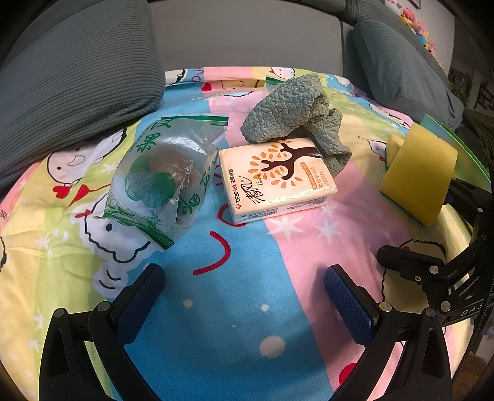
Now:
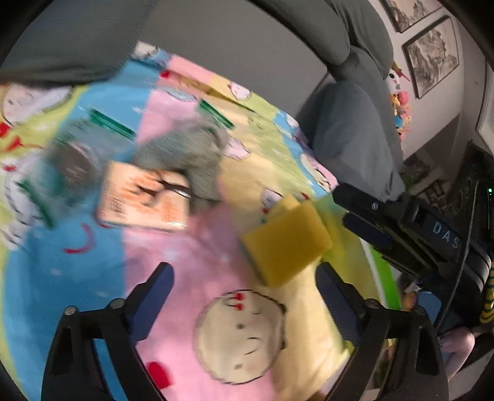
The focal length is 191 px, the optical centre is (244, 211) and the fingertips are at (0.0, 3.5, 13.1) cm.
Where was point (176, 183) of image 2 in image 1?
[303, 147]
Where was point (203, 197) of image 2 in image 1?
[336, 153]
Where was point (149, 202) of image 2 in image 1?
[286, 174]
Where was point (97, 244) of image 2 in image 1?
[240, 248]
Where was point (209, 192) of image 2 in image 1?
[339, 145]
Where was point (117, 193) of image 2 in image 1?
[242, 177]
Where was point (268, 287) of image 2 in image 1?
[426, 227]
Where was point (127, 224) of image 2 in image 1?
[268, 209]
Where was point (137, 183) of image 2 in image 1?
[261, 159]
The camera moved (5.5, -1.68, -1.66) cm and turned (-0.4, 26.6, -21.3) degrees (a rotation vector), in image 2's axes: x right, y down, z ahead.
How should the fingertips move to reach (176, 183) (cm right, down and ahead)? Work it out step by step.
Same point in image 1: (303, 147)
Lens distortion: too large to triangulate
Estimated depth ≈ 15.9 cm
Right of the camera ≈ -5.9 cm
Down from the camera ≈ -2.4 cm
From the fingertips = (right, down, depth) - fingertips = (-5.9, -2.4, 15.9) - (0.0, 3.5, 13.1) = (-5.9, -5.9, 2.8) cm
Between the fingers? no
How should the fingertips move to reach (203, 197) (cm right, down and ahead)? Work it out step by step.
Same point in image 1: (336, 153)
Lens distortion: too large to triangulate
Estimated depth ≈ 18.3 cm
Right of the camera = (x - centre x) × depth / focal length = (203 - 244) × 18.3 / 191 = -3.9 cm
Down from the camera = (y - centre y) × depth / focal length = (197 - 211) × 18.3 / 191 = -1.3 cm
From the fingertips = (right, down, depth) - fingertips = (-3.9, -1.3, 18.3) - (0.0, 3.5, 13.1) = (-3.9, -4.8, 5.2) cm
Between the fingers? no
